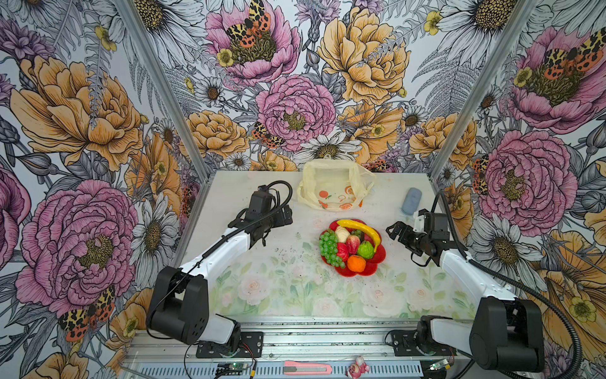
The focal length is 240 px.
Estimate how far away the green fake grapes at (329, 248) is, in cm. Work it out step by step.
Edges: (324, 230), (334, 265)
True size ≈ 13.6 cm
Size in the image = √((334 − 324)² + (265 − 230)²) = 36 px
Depth = focal length × true size ÷ size in the image = 240 × 13.6 ÷ 36 = 90.7 cm
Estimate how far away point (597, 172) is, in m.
0.565
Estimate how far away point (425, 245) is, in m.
0.671
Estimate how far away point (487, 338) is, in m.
0.427
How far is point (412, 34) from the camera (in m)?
0.803
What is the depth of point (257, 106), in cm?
99.1
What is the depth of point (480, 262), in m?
0.949
